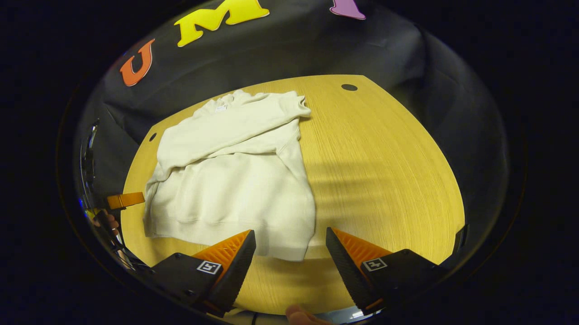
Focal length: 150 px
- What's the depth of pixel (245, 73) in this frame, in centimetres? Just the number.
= 44.2
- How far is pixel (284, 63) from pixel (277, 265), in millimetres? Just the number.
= 672
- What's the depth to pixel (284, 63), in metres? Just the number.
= 0.425
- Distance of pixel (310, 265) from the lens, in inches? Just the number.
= 6.2
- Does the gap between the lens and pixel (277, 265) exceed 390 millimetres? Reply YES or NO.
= NO
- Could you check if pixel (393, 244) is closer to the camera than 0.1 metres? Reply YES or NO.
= NO
